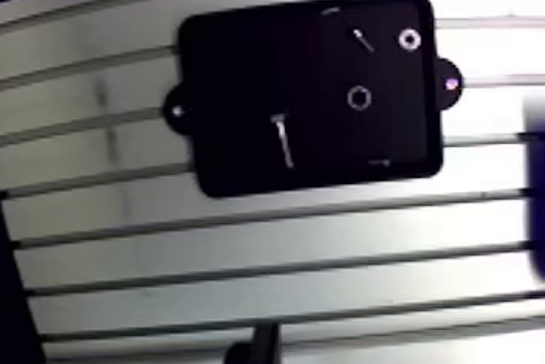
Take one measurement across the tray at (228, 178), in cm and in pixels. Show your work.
Physical size ≈ 24.1 cm
Edges: (163, 110), (460, 79)
Size in the image = √((460 - 163)² + (110 - 79)²) = 299 px
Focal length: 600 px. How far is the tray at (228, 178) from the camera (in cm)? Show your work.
Depth = focal length × physical size / size in the image = 600 × 24.1 / 299 = 48.4 cm
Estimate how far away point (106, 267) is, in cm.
51.9
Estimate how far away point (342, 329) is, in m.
0.546
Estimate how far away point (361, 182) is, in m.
0.477
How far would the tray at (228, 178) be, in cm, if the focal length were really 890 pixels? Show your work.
Depth = focal length × physical size / size in the image = 890 × 24.1 / 299 = 71.7 cm
